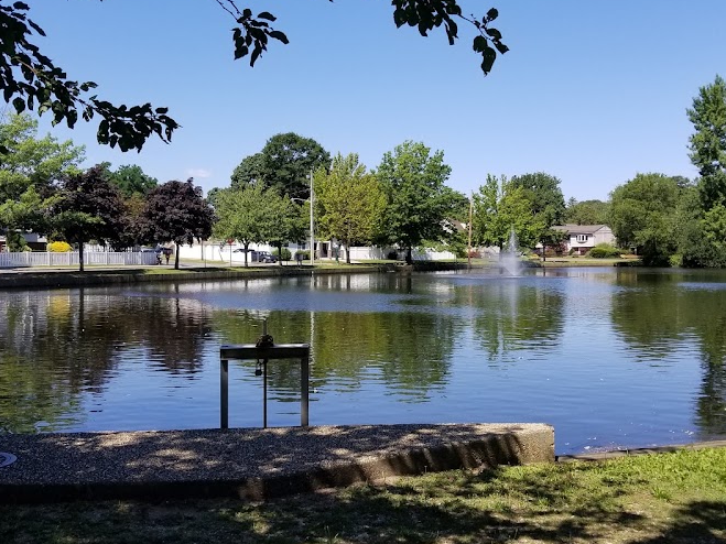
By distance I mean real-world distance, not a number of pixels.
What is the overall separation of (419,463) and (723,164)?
58109 millimetres

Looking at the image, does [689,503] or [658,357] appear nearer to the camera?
[689,503]

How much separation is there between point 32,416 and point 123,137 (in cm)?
715

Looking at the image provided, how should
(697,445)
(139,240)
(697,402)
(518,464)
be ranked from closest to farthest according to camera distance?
(518,464) < (697,445) < (697,402) < (139,240)

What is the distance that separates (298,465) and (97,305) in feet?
89.0

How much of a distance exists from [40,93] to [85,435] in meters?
3.49

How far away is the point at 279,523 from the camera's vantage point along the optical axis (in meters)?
5.62

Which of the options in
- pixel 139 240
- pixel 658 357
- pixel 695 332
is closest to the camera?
pixel 658 357

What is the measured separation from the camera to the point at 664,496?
6.40 m

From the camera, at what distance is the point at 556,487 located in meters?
6.65

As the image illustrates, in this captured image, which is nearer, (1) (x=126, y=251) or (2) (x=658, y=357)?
(2) (x=658, y=357)

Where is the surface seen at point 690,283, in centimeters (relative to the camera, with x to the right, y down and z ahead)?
(2003, 70, 5188)

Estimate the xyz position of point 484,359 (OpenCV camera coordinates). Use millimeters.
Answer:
(2584, 1868, 18025)

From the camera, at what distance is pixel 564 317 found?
28.2m

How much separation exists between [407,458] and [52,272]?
49061 millimetres

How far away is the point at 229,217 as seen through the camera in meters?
71.0

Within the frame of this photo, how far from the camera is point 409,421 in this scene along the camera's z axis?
37.5 feet

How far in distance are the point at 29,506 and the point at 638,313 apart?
2694cm

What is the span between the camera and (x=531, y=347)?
20098mm

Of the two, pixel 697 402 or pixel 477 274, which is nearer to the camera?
pixel 697 402

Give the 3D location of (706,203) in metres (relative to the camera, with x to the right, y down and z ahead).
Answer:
(26.16, -5.25, 64.40)

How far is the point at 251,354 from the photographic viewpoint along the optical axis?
9284 millimetres

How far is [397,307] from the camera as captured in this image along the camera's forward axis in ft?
104
